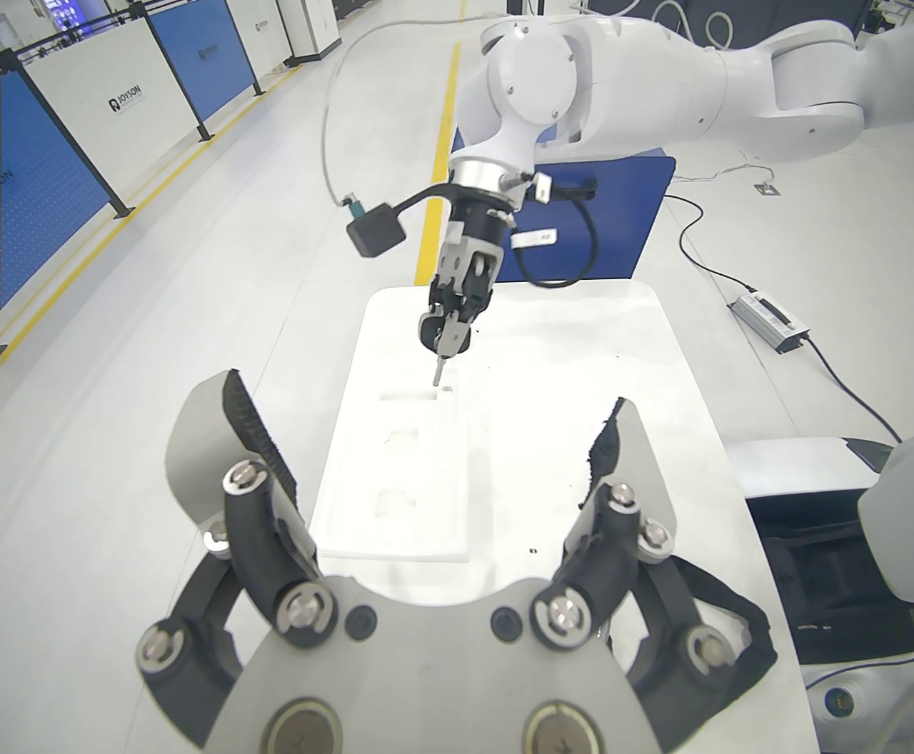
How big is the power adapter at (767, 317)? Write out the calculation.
True size ≈ 27.9 cm
Opposite edges: (743, 296), (799, 346)
Apparent size = sqrt((799 - 743)^2 + (346 - 296)^2) = 75 px
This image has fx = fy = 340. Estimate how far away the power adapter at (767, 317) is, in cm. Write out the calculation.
Distance from the camera = focal length * true size / apparent size = 340 * 27.9 / 75 = 126.5 cm
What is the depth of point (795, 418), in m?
1.10
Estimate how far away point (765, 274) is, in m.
1.50
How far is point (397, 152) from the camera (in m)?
2.56
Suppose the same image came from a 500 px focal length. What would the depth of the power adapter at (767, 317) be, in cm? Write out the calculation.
Distance from the camera = focal length * true size / apparent size = 500 * 27.9 / 75 = 186.0 cm
